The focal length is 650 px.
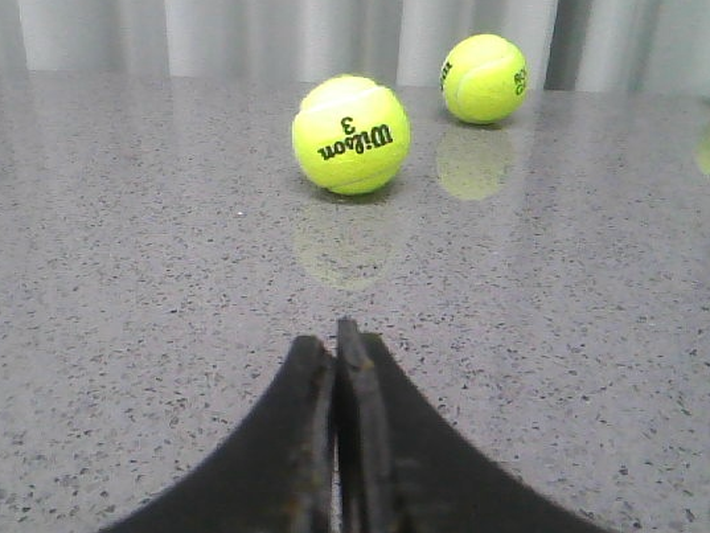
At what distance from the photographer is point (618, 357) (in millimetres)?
252

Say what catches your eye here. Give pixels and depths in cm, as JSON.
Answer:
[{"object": "ball", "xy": [351, 132], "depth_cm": 34.2}]

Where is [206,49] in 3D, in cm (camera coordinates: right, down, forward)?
(-14.4, -21.1, 61.9)

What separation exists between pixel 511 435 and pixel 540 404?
20 millimetres

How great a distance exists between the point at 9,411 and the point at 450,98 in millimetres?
387

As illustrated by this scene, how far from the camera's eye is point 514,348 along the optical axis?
0.254 meters

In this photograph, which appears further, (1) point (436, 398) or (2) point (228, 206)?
(2) point (228, 206)

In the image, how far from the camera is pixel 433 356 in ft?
0.810

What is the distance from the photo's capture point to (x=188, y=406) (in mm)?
217

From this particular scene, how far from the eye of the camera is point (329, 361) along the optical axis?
0.114 meters

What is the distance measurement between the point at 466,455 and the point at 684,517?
0.141m

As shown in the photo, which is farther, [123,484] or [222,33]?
[222,33]

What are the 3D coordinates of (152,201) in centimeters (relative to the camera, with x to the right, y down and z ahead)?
(-11.4, -3.6, 36.0)

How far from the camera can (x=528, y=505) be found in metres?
0.070

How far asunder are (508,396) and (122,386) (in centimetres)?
13.3

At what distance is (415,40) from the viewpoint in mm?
614

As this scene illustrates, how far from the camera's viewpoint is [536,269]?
0.309 m
